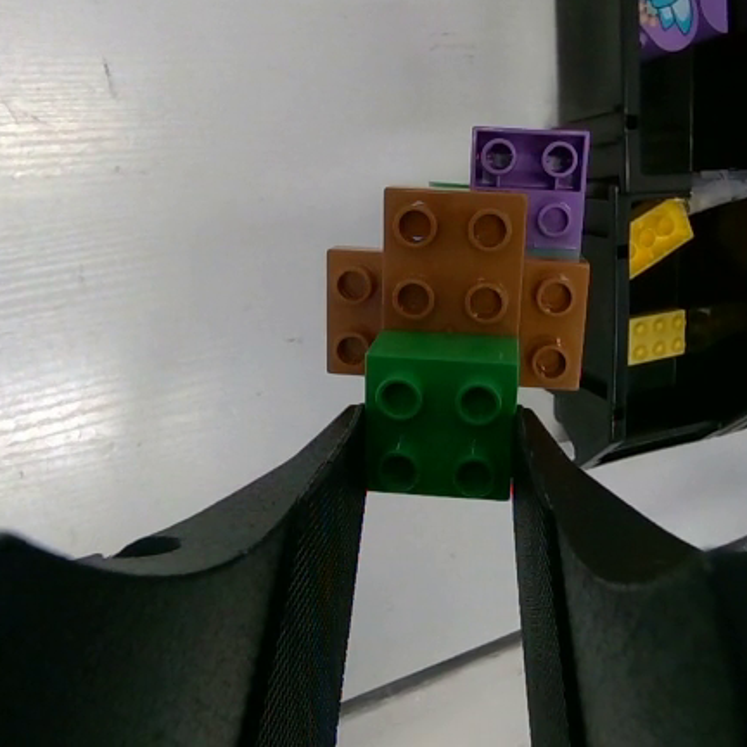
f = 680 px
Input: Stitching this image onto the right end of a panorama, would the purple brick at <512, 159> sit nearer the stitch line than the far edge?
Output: no
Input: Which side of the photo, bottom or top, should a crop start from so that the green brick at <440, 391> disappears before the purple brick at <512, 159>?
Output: bottom
